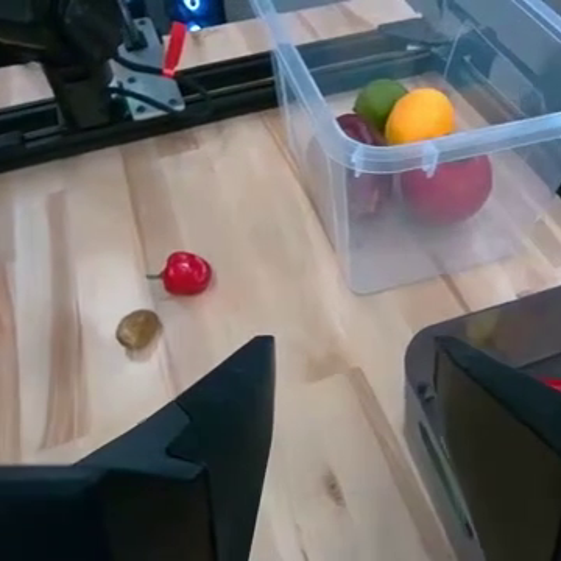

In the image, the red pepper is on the left.
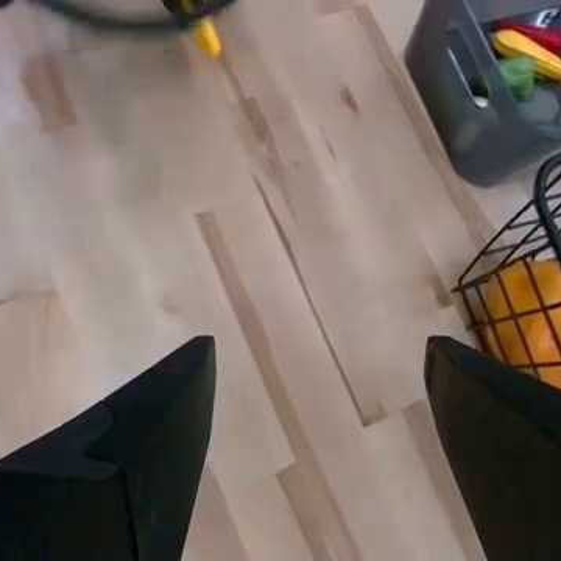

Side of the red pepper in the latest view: right.
